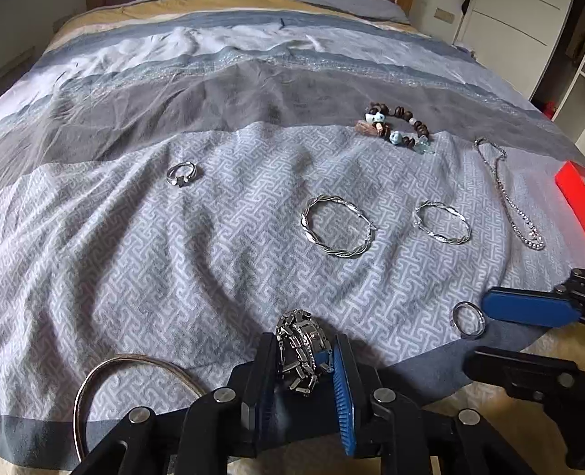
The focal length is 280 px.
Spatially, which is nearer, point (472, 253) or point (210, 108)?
point (472, 253)

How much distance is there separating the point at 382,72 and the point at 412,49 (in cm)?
38.0

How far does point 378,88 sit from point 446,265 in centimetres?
26.1

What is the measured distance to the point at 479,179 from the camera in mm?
202

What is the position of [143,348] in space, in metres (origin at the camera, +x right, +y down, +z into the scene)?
(-0.062, 0.043, 0.097)

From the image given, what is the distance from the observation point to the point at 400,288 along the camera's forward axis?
4.98 inches

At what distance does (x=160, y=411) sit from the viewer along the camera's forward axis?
83 mm

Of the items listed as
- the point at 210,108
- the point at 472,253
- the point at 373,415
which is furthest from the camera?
the point at 210,108

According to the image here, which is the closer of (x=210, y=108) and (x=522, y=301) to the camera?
(x=522, y=301)

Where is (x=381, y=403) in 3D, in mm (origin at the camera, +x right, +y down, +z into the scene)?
(25, 47, 67)

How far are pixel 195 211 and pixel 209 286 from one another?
45 millimetres

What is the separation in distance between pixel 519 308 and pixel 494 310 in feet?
0.05

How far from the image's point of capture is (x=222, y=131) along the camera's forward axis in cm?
19.4

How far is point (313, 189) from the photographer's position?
16.1 cm

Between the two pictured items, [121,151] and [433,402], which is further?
[121,151]

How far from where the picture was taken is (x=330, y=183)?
0.17m

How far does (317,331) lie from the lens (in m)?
0.11

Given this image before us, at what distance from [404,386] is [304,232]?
0.09 meters

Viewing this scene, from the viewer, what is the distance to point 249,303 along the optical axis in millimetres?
115

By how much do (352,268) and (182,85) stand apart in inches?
10.31

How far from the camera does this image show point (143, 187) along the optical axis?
0.15 metres

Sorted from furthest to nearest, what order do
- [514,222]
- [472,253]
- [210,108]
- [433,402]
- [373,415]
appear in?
[210,108] → [514,222] → [472,253] → [433,402] → [373,415]

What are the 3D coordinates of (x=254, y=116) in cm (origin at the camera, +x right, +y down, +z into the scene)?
(-3.1, -9.8, 21.0)
